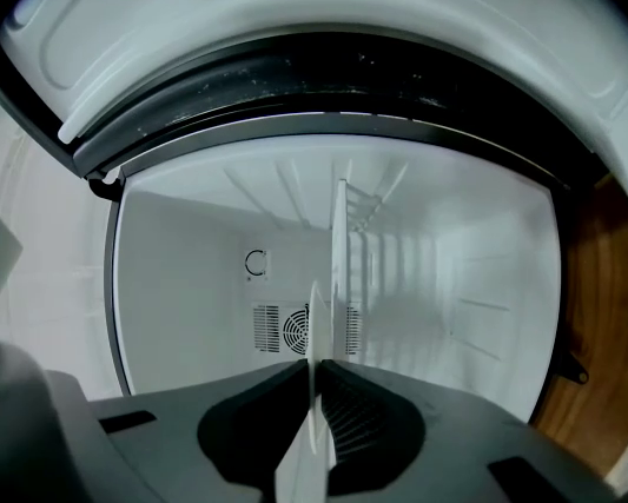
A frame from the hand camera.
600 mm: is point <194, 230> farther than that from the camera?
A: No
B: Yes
A
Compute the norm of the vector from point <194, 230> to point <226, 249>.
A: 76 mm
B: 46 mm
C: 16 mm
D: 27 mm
A
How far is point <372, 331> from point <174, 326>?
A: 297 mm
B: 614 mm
A
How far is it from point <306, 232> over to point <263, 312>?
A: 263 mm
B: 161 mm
B
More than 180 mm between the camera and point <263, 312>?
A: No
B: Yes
B
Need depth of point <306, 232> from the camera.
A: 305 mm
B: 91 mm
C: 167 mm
A
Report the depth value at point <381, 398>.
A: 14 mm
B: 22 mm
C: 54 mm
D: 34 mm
C
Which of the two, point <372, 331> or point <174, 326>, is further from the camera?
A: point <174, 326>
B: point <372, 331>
B
